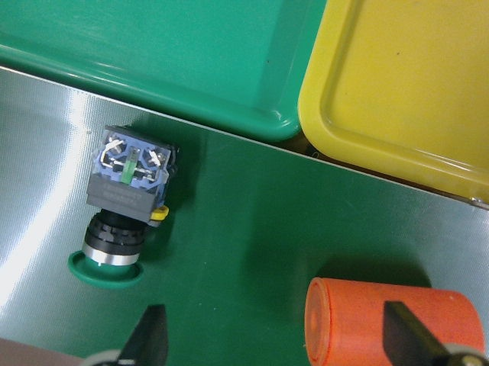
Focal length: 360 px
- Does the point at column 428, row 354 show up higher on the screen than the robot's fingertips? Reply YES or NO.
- NO
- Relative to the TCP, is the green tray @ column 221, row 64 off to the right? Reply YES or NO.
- NO
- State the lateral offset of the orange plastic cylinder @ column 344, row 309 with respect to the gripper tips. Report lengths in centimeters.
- right by 3.6 cm
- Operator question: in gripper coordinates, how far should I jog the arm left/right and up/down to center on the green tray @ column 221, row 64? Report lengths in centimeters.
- left by 3.0 cm / up by 13.2 cm
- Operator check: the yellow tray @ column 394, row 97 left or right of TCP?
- right
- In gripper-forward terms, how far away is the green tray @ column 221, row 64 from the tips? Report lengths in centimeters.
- 11.2 cm
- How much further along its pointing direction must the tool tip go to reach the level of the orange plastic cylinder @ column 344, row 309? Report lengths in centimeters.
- 1.2 cm
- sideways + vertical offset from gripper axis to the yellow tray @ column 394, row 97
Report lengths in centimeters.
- right by 9.8 cm / up by 10.9 cm
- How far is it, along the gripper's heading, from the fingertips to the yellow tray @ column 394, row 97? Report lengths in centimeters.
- 11.6 cm
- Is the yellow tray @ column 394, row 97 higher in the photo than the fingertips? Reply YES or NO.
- YES
